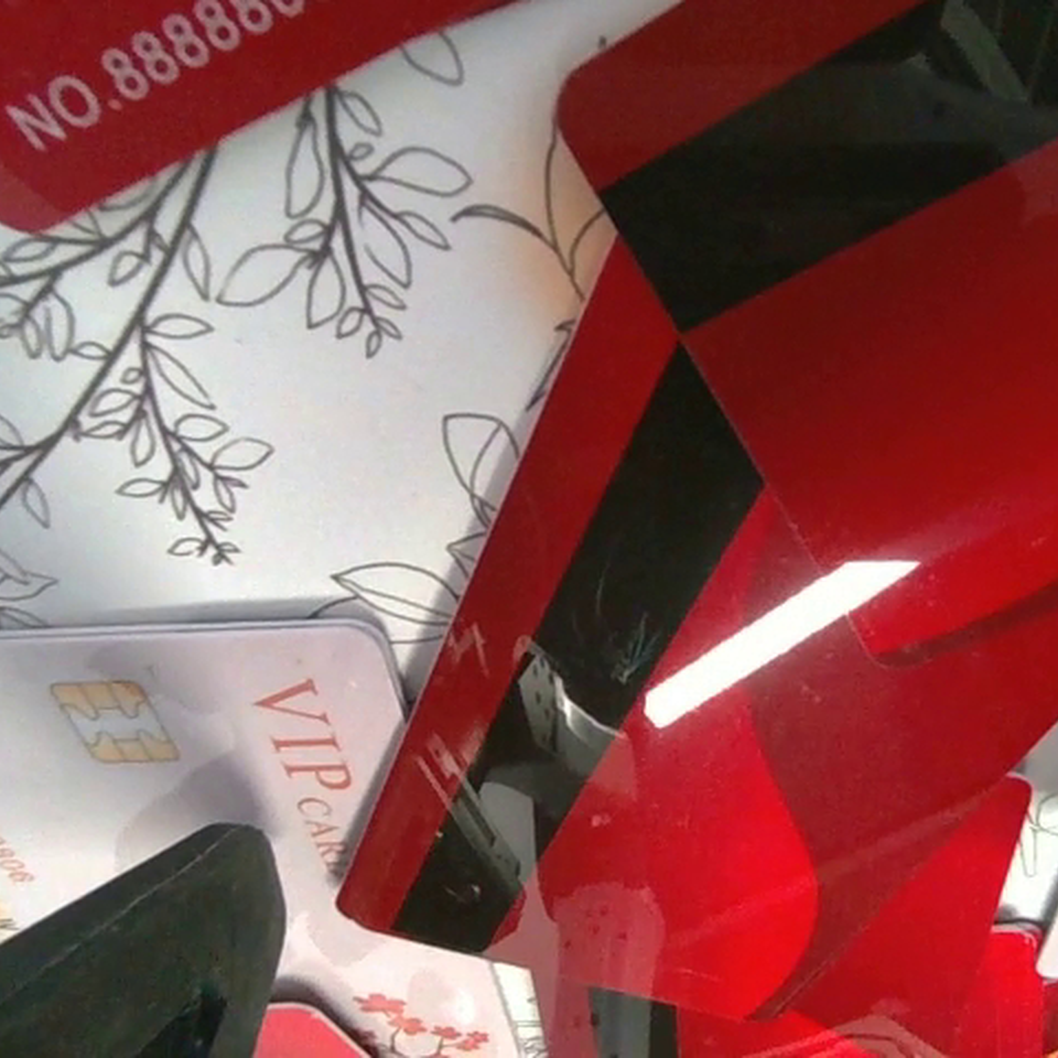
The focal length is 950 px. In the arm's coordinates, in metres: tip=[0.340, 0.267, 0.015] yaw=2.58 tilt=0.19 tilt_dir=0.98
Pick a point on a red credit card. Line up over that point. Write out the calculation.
Red credit card: at (60, 98)
Going straight down, the gripper lands at: (691, 839)
Error right in the picture ≈ -0.036 m
Error up in the picture ≈ 0.073 m
Picture right, in the arm's axes = (cos(yaw), sin(yaw)) = (cos(2.58), sin(2.58)) = (-0.846, 0.533)
Picture up, in the arm's axes = (-sin(yaw), cos(yaw)) = (-0.533, -0.846)
Move = error right · picture right + error up · picture up = -0.036 · (-0.846, 0.533) + 0.073 · (-0.533, -0.846) = (-0.008, -0.081) m
New position = tip + move = (0.340, 0.267) + (-0.008, -0.081) = (0.332, 0.186) m
Distance to move = √((-0.008)² + (-0.081)²) = 0.081 m
Lined up before the move (within 0.02 m)? 0.081 ≥ 0.02, so no
